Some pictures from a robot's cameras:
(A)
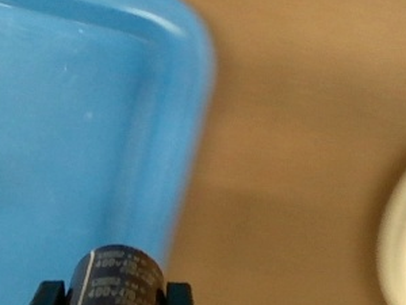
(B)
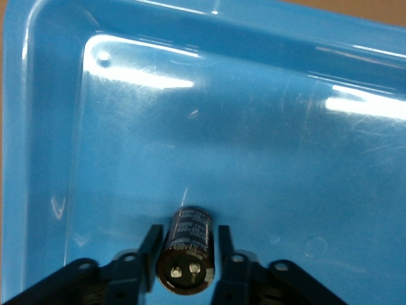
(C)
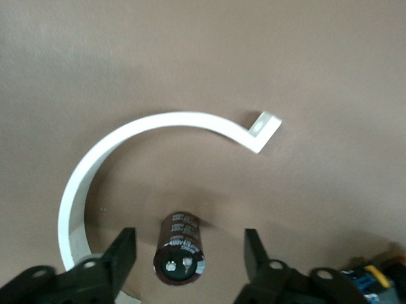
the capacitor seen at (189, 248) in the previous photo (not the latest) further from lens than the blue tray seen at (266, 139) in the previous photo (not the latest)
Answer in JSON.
{"value": false}
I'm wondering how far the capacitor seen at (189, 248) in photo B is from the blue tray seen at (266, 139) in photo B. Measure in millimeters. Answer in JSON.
{"value_mm": 79}
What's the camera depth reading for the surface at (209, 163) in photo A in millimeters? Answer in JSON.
{"value_mm": 287}
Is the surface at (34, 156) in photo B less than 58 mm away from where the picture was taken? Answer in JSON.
{"value": false}
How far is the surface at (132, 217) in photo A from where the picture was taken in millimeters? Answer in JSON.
{"value_mm": 278}
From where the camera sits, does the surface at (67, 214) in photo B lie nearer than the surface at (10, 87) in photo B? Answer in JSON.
{"value": false}
